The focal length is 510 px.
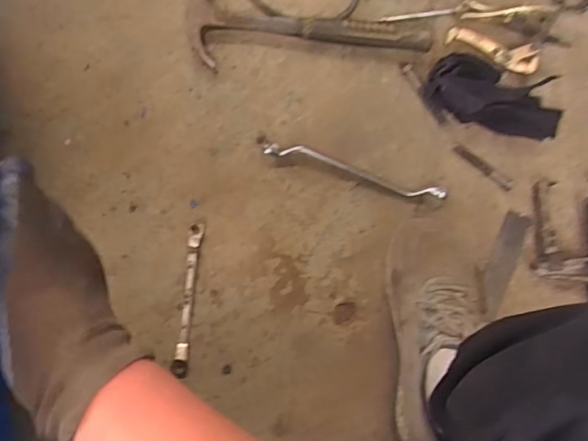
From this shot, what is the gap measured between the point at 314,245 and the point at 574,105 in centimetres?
40.0

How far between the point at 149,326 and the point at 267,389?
0.174 meters

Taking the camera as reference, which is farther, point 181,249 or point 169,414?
point 181,249

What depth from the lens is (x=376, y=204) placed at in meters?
0.683

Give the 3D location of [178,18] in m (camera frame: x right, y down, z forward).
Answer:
(-0.152, -0.267, 0.681)

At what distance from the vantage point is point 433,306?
58.6 cm

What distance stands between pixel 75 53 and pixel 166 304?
0.352m

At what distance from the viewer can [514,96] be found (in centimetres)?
65.4

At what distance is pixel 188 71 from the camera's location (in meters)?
0.682

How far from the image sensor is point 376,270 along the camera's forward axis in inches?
26.47

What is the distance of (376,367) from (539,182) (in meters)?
0.327

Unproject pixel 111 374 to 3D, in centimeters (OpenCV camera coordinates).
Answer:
(-9.8, 8.3, 27.7)

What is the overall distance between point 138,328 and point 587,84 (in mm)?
680

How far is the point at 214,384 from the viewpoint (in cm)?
66.3

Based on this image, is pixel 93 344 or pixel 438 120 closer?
pixel 93 344

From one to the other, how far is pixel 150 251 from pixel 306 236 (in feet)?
0.670

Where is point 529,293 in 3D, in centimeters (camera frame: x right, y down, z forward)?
(31.5, 9.7, 67.6)

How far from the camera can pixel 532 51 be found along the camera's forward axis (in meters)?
0.664

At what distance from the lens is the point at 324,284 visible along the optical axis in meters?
0.676

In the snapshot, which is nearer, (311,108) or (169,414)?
(169,414)

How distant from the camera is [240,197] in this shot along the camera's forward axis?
678mm
